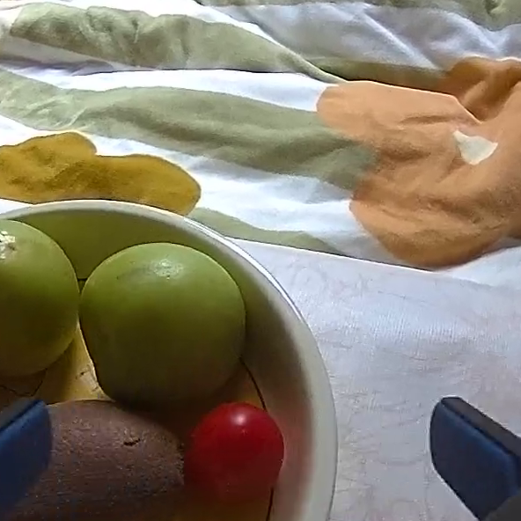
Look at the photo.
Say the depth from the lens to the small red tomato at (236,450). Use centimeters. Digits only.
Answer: 17.5
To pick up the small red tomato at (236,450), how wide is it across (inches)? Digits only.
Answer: 1.1
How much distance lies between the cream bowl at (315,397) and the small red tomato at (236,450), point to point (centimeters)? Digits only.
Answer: 2.7
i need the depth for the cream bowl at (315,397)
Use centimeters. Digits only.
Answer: 18.3
